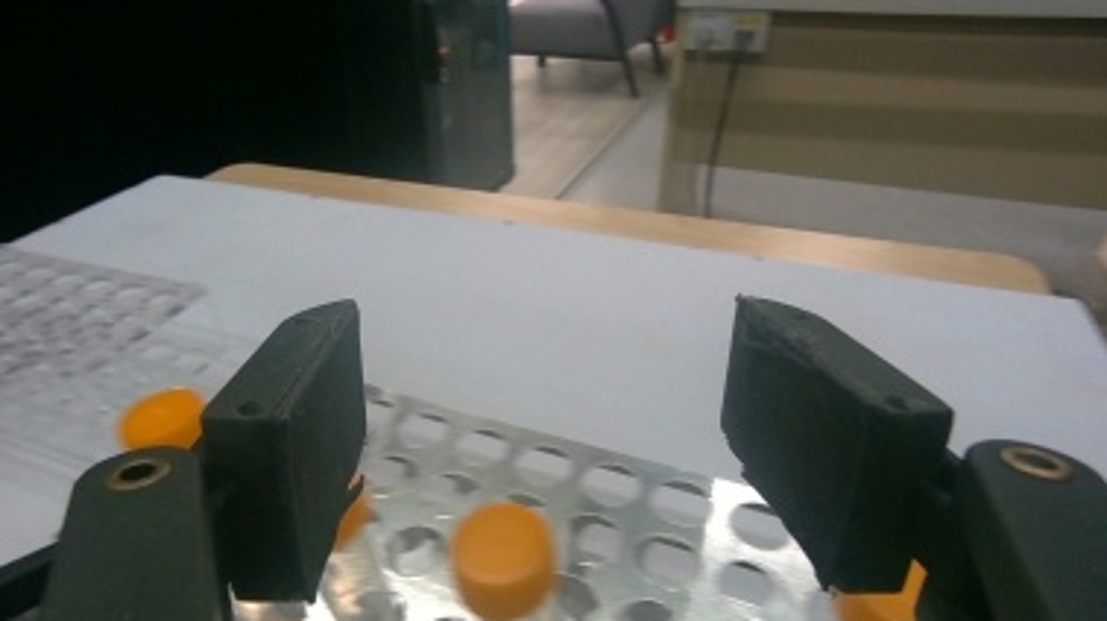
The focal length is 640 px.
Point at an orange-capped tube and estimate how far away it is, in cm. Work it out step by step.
Location: (502, 552)
Endpoints: (468, 604), (550, 602)
Size in pixels = √((550 − 468)² + (604 − 602)²) = 82 px
Real size ≈ 1.6 cm
Depth = focal length × real size / size in pixels = 640 × 1.6 / 82 = 12.5 cm
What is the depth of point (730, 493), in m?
0.203
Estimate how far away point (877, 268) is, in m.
0.485
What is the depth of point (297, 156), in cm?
159.8
